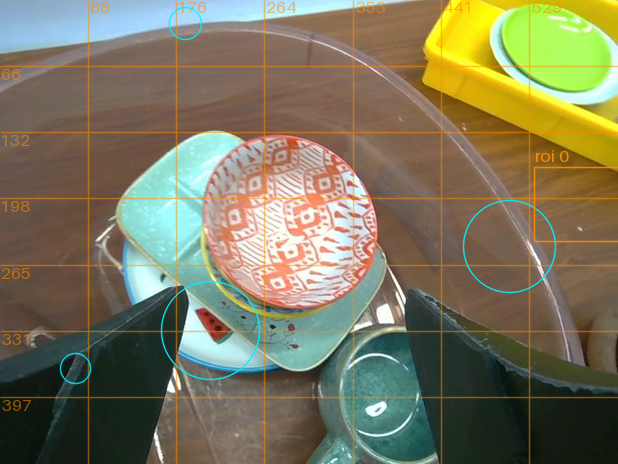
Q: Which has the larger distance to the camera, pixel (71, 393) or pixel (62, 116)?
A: pixel (62, 116)
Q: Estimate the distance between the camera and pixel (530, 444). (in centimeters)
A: 6.5
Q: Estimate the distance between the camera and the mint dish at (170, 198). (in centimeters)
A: 32.9
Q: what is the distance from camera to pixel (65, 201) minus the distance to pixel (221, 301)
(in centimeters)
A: 9.6
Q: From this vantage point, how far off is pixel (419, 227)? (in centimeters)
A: 33.7
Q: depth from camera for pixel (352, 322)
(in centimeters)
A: 30.0
